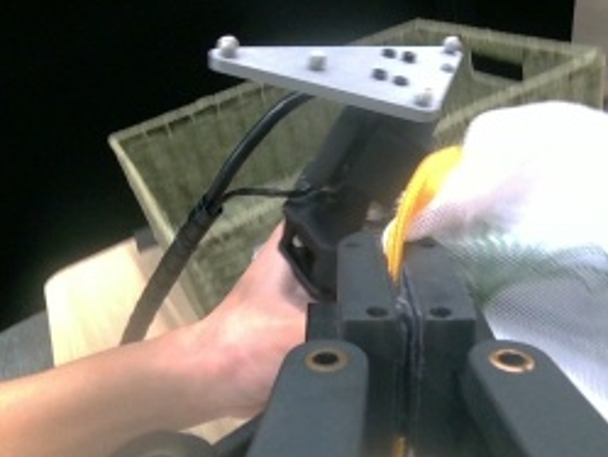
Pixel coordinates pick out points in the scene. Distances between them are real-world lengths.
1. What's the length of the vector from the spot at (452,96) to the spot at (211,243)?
40.0 cm
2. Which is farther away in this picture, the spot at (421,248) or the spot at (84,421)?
the spot at (84,421)
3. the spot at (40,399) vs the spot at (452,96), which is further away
the spot at (452,96)
